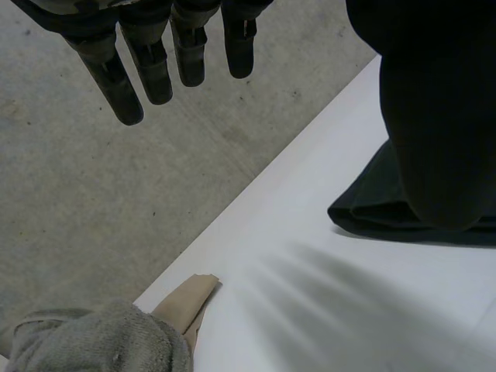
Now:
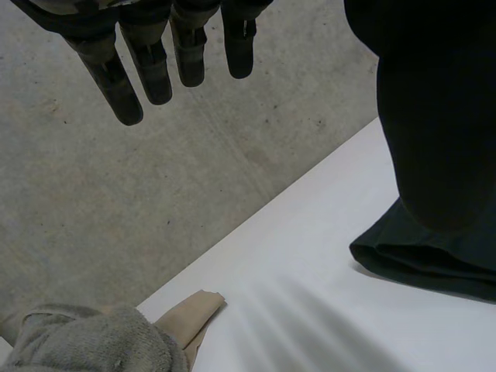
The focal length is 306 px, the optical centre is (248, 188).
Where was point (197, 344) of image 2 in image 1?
[196, 327]
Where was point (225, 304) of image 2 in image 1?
[220, 284]
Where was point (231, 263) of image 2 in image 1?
[222, 244]
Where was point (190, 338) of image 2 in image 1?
[188, 322]
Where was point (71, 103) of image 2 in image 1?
[32, 102]
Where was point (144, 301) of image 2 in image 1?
[140, 296]
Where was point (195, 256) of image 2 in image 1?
[187, 244]
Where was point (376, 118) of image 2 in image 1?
[351, 83]
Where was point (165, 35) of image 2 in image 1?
hidden
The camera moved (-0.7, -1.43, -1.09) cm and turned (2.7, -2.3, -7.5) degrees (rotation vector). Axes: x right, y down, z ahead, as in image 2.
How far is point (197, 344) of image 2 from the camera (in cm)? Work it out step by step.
In image 1: (196, 327)
Lens distortion: small
With the camera's turn undone = (196, 327) rotated by (-2.7, 2.3, 7.5) degrees = (189, 336)
Shift in x = 189 - 197 = -8 px, too small to triangulate
Depth by eye: about 34.8 cm
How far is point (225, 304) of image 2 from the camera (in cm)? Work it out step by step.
In image 1: (220, 284)
Lens distortion: small
With the camera's turn undone = (220, 284) rotated by (-2.7, 2.3, 7.5) degrees = (219, 296)
Shift in y = 296 - 304 = -8 px, too small to triangulate
Depth by eye: about 39.5 cm
